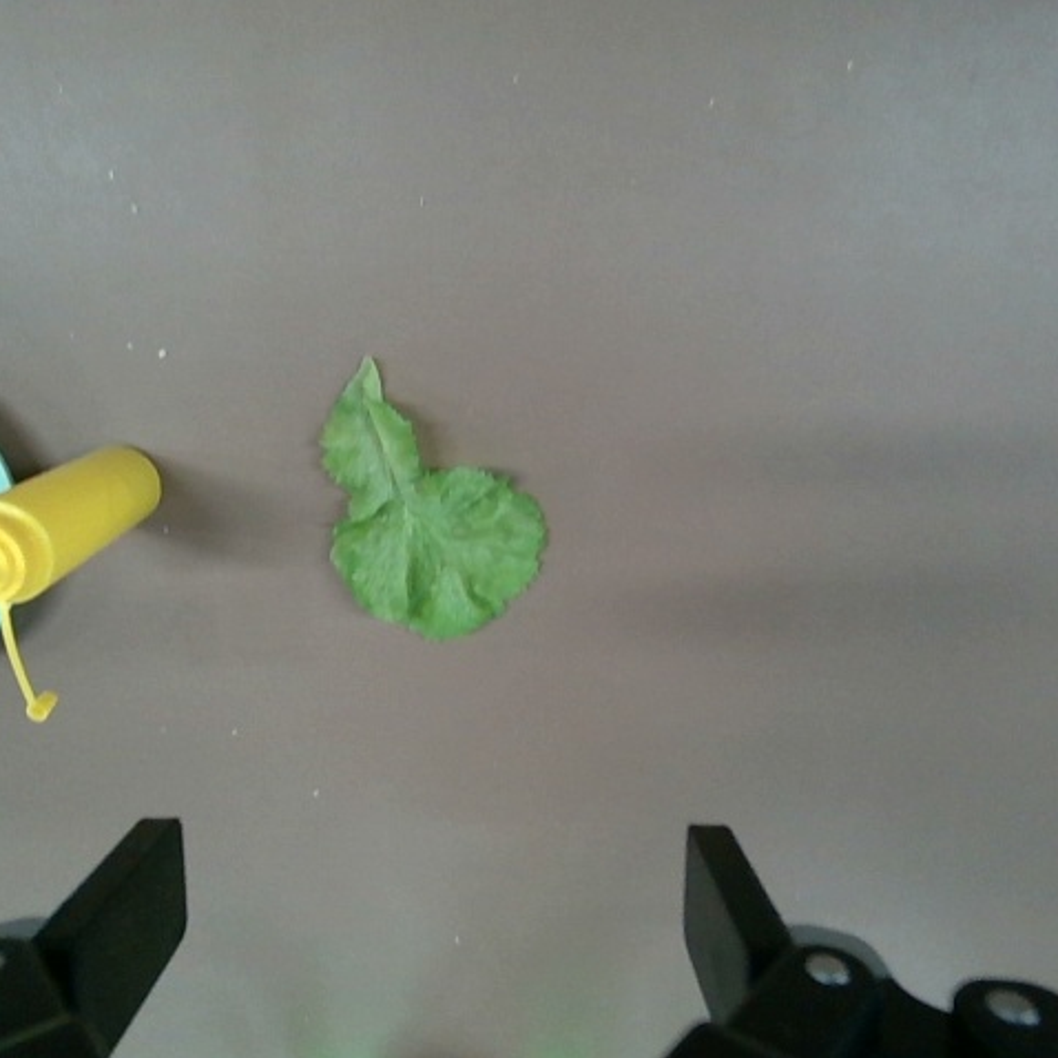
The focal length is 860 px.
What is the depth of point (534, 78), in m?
0.442
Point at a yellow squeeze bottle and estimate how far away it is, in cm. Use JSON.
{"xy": [9, 545], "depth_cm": 35.9}
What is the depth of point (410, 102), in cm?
44.5
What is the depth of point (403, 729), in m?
0.554
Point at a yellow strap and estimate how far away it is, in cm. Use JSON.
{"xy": [38, 704], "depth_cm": 39.9}
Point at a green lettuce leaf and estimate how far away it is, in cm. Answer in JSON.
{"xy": [437, 550], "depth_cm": 50.7}
